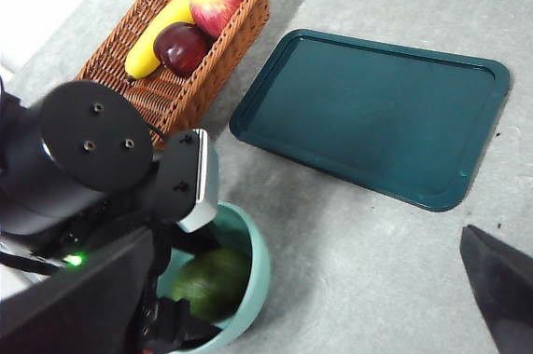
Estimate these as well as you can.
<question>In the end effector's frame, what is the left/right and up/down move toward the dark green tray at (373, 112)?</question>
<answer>right 6.9 centimeters, then down 5.8 centimeters</answer>
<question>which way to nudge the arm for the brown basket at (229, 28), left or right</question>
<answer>left</answer>
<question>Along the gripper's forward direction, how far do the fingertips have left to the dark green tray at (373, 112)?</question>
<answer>approx. 30.4 centimeters</answer>
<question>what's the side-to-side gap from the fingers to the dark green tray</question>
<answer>right 6.9 centimeters</answer>
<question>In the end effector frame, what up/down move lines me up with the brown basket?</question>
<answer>up 1.6 centimeters</answer>
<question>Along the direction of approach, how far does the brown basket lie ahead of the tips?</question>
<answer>approx. 38.9 centimeters</answer>
